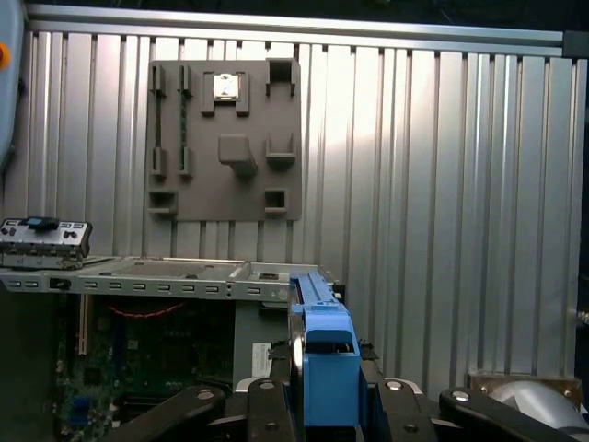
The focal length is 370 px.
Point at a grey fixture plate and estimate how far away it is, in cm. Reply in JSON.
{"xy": [224, 156], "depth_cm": 35.7}
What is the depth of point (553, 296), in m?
0.52
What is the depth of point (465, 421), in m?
0.10
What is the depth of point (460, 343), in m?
0.51
